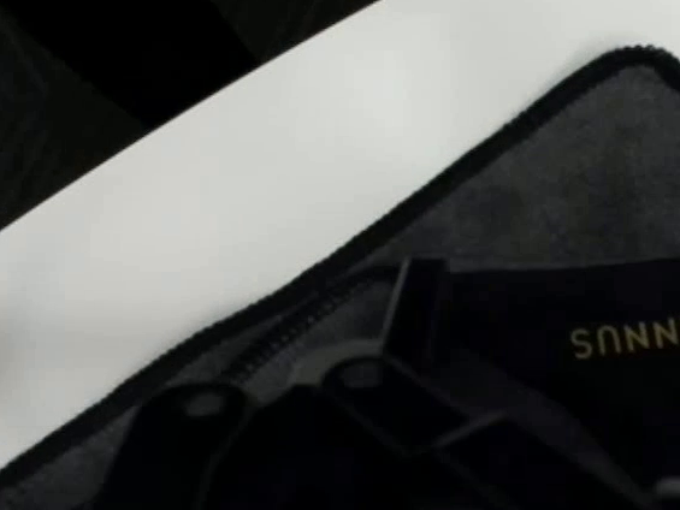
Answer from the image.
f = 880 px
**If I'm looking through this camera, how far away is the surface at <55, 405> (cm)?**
about 24.7 cm

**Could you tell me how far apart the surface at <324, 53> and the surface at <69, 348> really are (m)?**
about 0.102 m

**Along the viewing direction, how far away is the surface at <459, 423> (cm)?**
about 10.0 cm

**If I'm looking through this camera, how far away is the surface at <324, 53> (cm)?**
about 25.0 cm

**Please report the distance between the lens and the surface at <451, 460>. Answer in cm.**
about 9.2 cm

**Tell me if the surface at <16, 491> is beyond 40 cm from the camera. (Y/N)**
N

